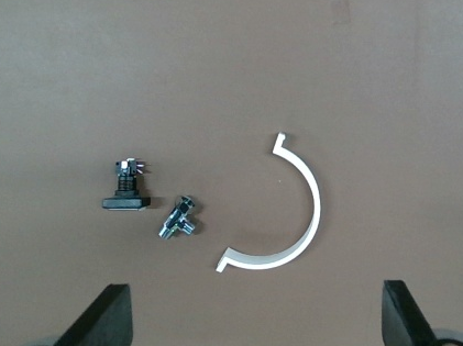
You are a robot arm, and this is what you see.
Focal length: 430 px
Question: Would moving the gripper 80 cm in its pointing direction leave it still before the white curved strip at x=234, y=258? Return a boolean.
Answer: false

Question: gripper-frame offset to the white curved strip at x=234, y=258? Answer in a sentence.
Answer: The gripper should go 5.5 cm left, 13.3 cm down and 36.6 cm forward.

